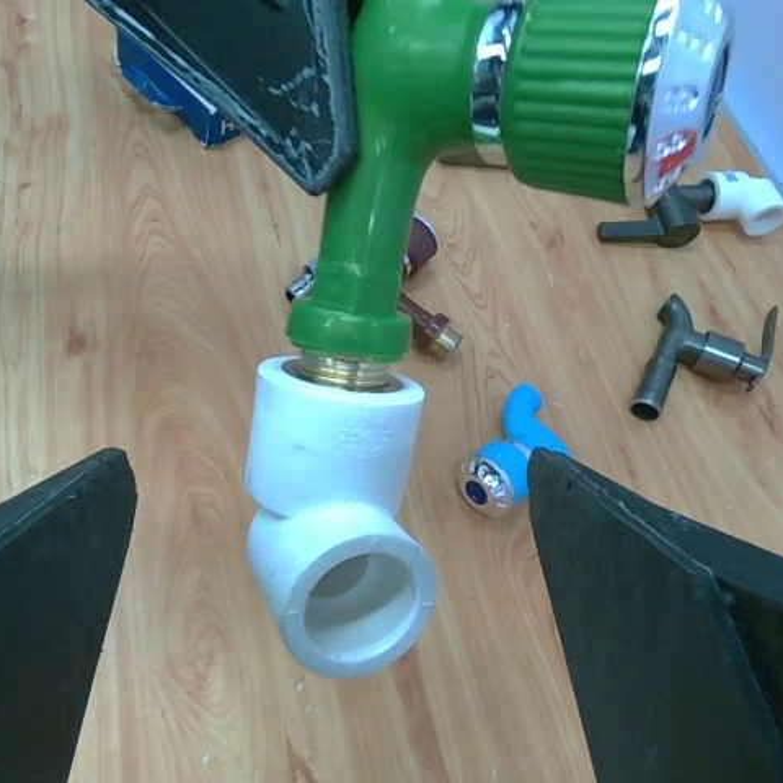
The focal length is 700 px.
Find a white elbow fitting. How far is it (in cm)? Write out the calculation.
Position in the image: (341, 566)
Endpoints: (336, 388), (347, 676)
Size in pixels = sqrt((347 - 336)^2 + (676 - 388)^2) = 288 px
Actual size: about 5.6 cm
Depth = focal length * actual size / size in pixels = 700 * 5.6 / 288 = 13.6 cm
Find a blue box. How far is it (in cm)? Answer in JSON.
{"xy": [212, 137], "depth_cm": 50.7}
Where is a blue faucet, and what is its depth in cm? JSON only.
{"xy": [490, 477], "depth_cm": 38.3}
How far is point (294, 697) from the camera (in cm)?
34.2
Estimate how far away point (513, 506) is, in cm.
41.4
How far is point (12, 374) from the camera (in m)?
0.398
